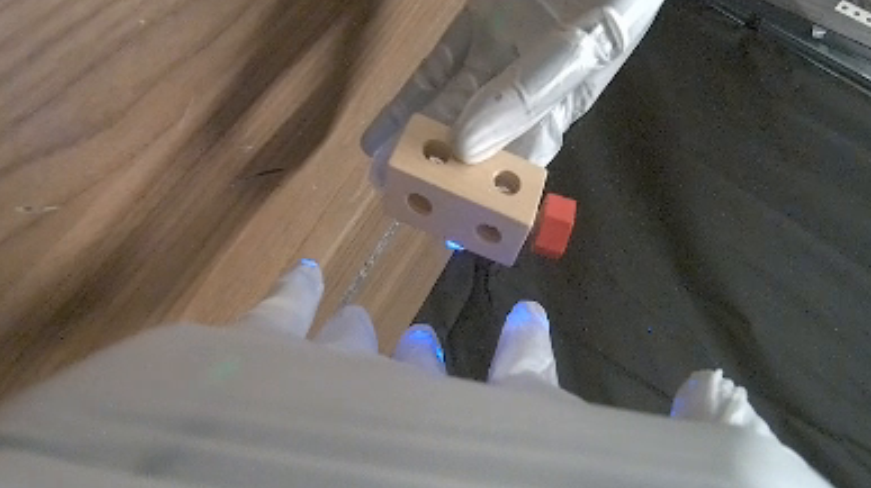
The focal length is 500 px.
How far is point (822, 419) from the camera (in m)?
0.71
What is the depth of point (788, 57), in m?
0.98
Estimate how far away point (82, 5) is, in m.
0.15
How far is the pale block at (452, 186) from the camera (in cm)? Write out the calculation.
Real size ~ 6.6 cm
Opposite edges: (386, 158), (535, 221)
Size in the image = sqrt((535 - 386)**2 + (221 - 158)**2) = 162 px
Distance = focal length * real size / size in the image = 500 * 6.6 / 162 = 20.4 cm
